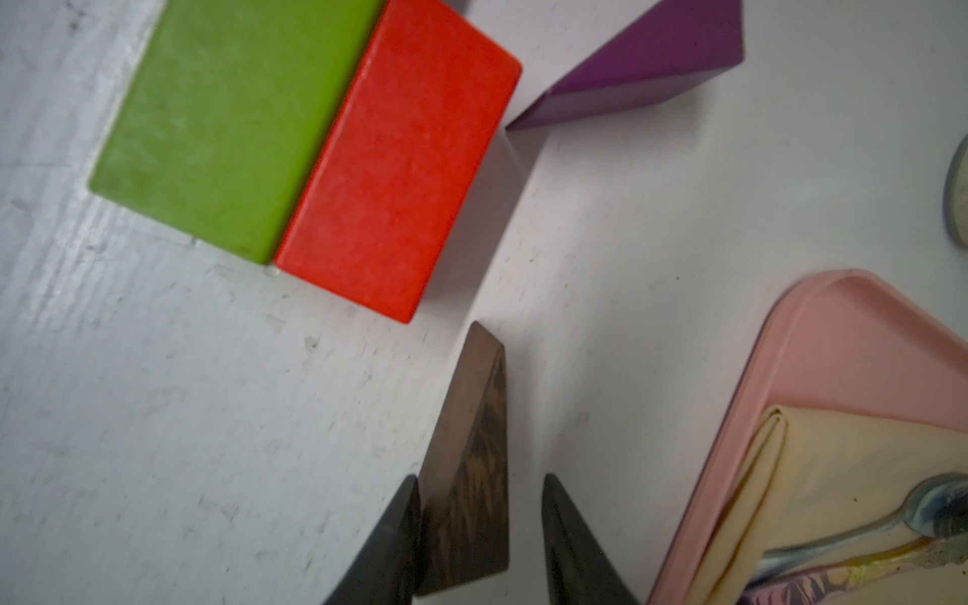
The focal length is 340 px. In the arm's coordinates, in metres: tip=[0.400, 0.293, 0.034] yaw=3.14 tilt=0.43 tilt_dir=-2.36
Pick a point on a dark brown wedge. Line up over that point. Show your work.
Dark brown wedge: at (466, 461)
Where the gripper would land: (483, 493)
Offset right in the image: about -0.008 m
Offset up in the image: about 0.015 m
Image right, in the arm's axes = (cos(yaw), sin(yaw)) = (cos(3.14), sin(3.14)) = (-1.000, 0.002)
Image up, in the arm's axes = (-sin(yaw), cos(yaw)) = (-0.002, -1.000)
Move = offset right * image right + offset up * image up = -0.008 * (-1.000, 0.002) + 0.015 * (-0.002, -1.000) = (0.008, -0.015) m
Target = tip + move = (0.400, 0.293) + (0.008, -0.015) = (0.408, 0.278) m
Length of the move = sqrt(0.008^2 + (-0.015)^2) = 0.017 m
Lined up to begin with (within 0.02 m)? 0.017 < 0.02, so yes
